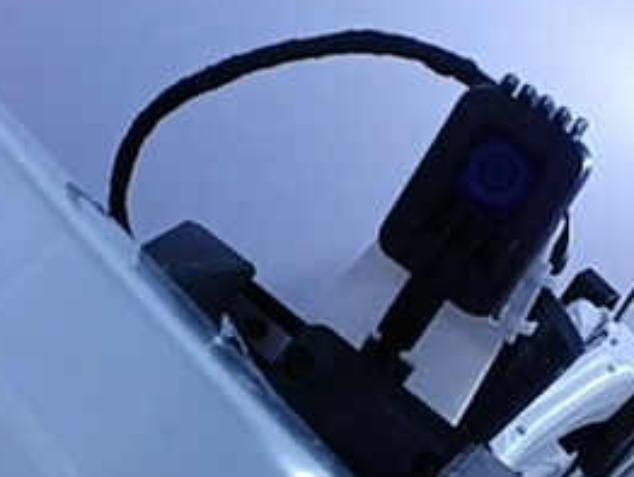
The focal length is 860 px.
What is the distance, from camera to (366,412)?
0.194m

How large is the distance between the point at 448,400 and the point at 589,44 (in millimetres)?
563

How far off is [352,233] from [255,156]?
0.327 ft

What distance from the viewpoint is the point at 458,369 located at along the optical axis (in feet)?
0.721

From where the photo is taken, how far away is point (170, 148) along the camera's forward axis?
0.642 meters

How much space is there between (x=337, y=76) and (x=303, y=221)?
0.383 feet

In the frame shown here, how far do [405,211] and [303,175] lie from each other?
468 millimetres

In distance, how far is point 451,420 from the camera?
0.220 meters

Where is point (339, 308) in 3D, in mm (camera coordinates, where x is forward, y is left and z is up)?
(223, -6, -18)

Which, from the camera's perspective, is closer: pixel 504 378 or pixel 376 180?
pixel 504 378

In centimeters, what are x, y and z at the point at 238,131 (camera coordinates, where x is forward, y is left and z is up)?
(65.1, 6.0, 8.1)

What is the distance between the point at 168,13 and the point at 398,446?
0.505 meters

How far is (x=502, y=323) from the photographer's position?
0.220m

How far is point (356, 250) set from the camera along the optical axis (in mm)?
688

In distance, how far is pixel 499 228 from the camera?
19.5cm

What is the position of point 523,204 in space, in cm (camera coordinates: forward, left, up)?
(19.4, -4.8, 0.8)

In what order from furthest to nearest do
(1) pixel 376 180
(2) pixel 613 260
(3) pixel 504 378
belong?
1. (2) pixel 613 260
2. (1) pixel 376 180
3. (3) pixel 504 378

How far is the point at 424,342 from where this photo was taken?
0.719 ft

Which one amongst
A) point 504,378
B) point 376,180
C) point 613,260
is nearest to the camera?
point 504,378

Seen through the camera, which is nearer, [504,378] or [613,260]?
[504,378]

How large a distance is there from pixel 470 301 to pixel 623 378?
336mm

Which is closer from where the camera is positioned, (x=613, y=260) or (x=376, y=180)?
(x=376, y=180)

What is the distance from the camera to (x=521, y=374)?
280 millimetres
